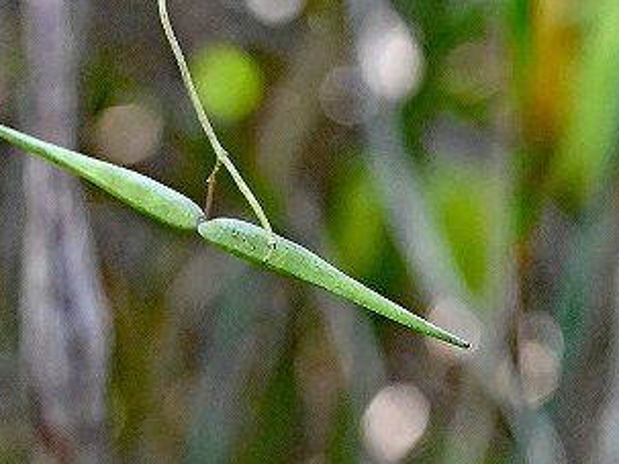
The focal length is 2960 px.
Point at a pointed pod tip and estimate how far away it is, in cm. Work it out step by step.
Position in the image: (311, 272)
Edge pixels: (203, 221), (468, 346)
Apparent size = √((468 - 203)² + (346 - 221)²) = 293 px
Real size ≈ 4.6 cm
Distance from the camera = focal length · real size / apparent size = 2960 · 4.6 / 293 = 46.5 cm
